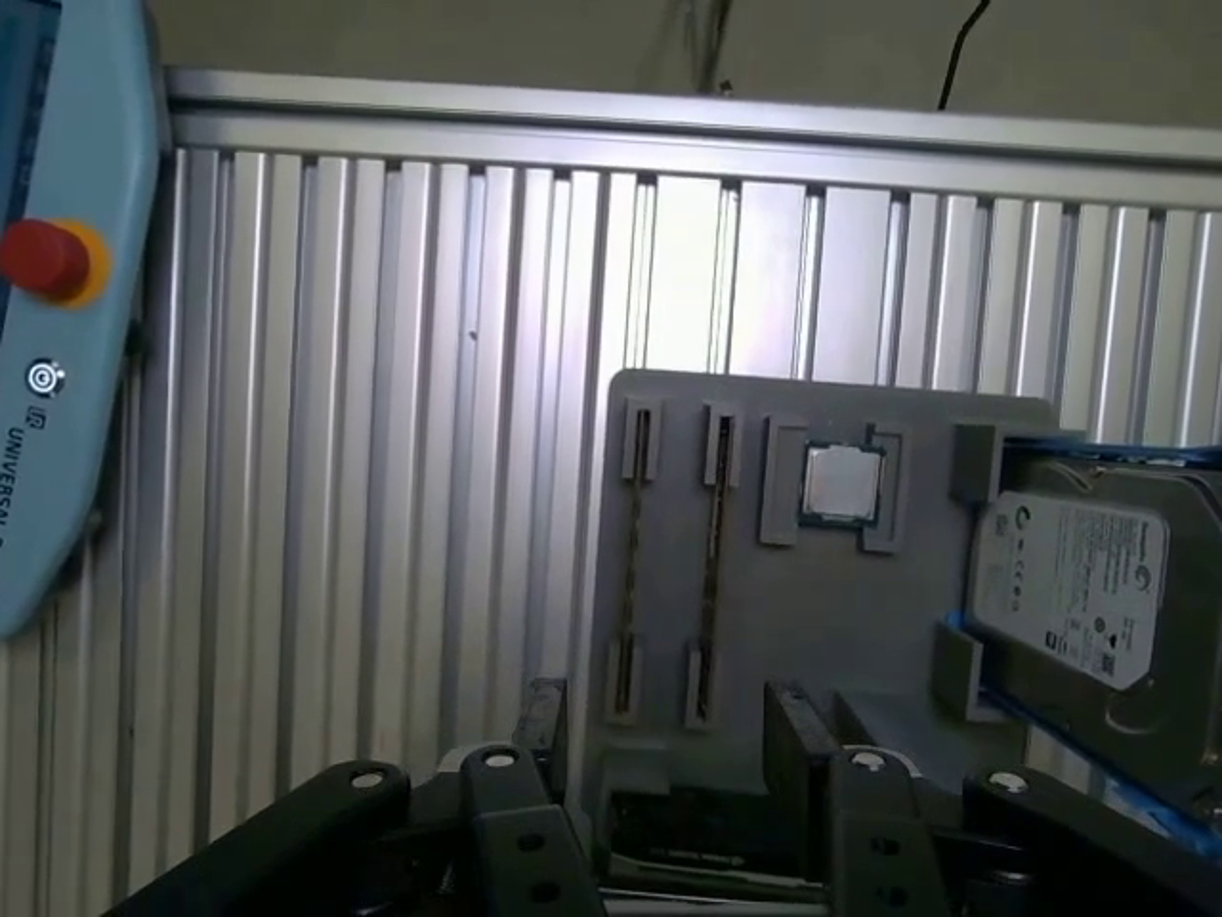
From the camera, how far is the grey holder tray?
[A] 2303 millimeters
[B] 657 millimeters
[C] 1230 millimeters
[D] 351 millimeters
D
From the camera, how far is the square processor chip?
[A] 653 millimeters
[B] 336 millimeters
B
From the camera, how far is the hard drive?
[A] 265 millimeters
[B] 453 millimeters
A
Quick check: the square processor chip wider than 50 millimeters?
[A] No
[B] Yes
A
